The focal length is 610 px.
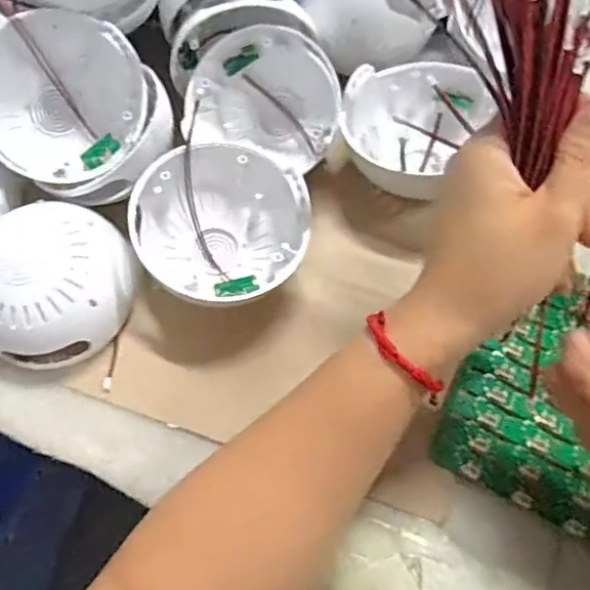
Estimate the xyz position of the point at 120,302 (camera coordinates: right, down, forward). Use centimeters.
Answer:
(-11.8, 0.5, 40.7)

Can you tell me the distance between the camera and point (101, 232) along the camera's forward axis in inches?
15.71

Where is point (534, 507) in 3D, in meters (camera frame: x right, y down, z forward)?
(0.133, 0.118, 0.385)

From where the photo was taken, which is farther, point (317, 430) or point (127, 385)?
point (127, 385)

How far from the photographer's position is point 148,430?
39.7 cm

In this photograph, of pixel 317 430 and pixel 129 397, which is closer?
pixel 317 430

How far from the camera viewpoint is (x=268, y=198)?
439mm

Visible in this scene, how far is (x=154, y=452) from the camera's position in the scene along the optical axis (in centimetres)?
39.2

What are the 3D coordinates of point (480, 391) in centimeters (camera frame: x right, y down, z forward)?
(11.5, 5.9, 41.5)

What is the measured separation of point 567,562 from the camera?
0.379 meters

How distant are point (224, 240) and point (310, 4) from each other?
0.634ft

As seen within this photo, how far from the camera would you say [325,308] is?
0.440 meters

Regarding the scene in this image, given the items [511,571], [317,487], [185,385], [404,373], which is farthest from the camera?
[185,385]

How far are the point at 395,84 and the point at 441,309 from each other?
243 mm

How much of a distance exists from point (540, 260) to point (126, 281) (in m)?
0.253

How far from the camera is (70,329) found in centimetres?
38.4

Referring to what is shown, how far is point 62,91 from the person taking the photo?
0.433 meters

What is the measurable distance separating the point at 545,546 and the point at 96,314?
0.293 meters

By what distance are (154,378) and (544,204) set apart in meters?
0.260

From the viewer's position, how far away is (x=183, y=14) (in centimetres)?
42.9

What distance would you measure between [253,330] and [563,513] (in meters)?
0.211

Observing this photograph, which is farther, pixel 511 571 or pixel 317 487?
pixel 511 571

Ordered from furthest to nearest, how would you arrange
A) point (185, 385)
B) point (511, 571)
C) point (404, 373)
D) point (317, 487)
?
point (185, 385) → point (511, 571) → point (317, 487) → point (404, 373)
